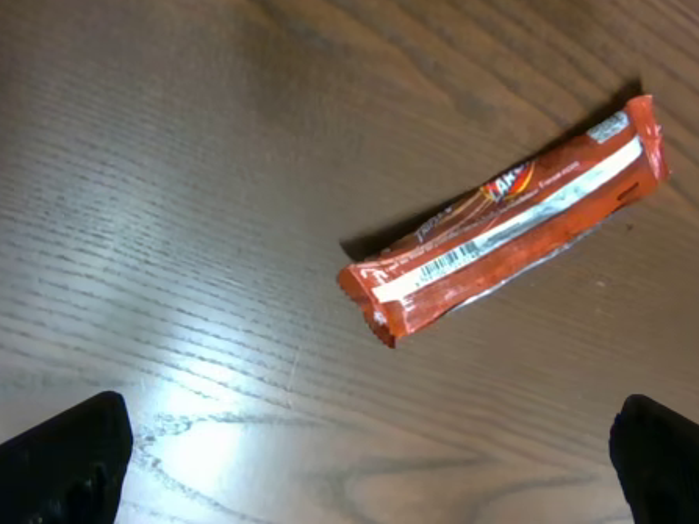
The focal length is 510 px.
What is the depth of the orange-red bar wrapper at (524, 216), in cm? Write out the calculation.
Actual size ≈ 17.1 cm
Opposite edges: (362, 310), (660, 138)
Size in the image = √((660 - 362)² + (310 - 138)²) = 344 px
Distance from the camera = focal length · actual size / size in the image = 510 · 17.1 / 344 = 25.4 cm
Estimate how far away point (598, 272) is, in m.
0.291
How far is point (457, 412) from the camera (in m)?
0.301
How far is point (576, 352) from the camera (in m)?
0.306
